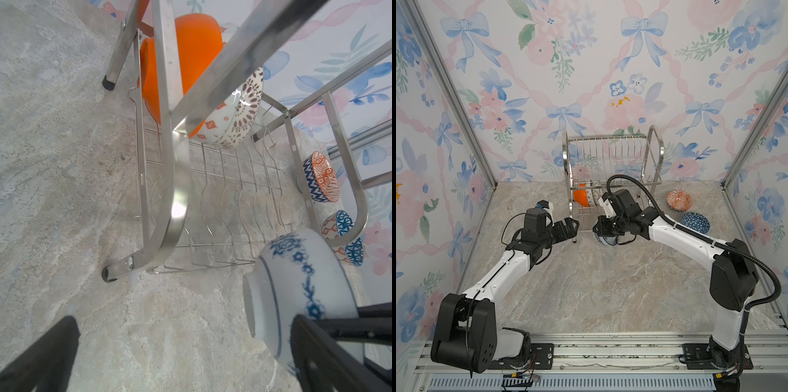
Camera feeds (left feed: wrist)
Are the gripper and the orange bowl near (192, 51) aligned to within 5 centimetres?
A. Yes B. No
B
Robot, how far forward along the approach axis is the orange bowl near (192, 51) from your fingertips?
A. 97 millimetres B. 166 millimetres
B
